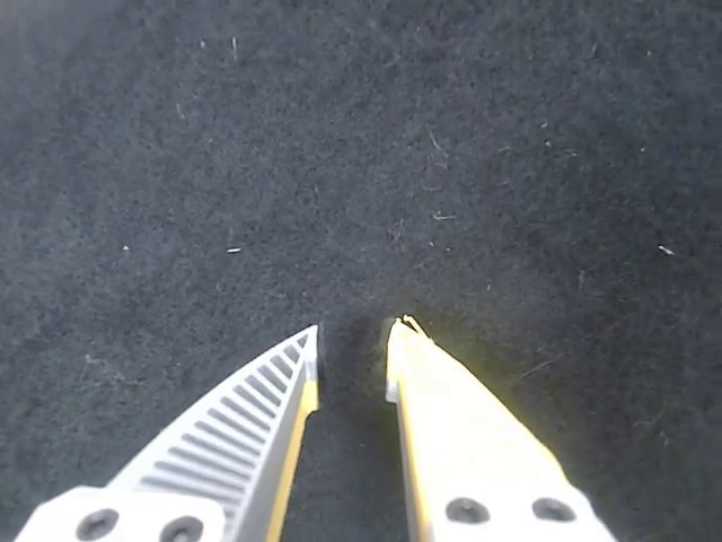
**Question:** Would the point at [306, 233] be more than 0.3m from the camera in this shot?
(a) Yes
(b) No
**Answer:** (b) No

**Question:** From the viewpoint of this shot, is the point at [689, 166] under 0.09m away?
(a) No
(b) Yes
**Answer:** (a) No

**Question:** Distance of the point at [361, 456] from the lens?
(a) 0.279m
(b) 0.140m
**Answer:** (b) 0.140m

**Question:** Tell me if the point at [141, 153] is beyond 0.087m from the camera.
(a) Yes
(b) No
**Answer:** (a) Yes

